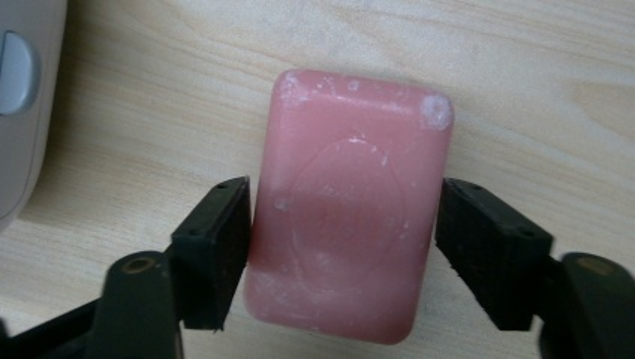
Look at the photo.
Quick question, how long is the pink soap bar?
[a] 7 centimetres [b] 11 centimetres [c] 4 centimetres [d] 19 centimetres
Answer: [a]
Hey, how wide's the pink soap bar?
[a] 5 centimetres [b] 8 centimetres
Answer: [a]
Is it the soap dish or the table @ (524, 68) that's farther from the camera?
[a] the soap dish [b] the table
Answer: [b]
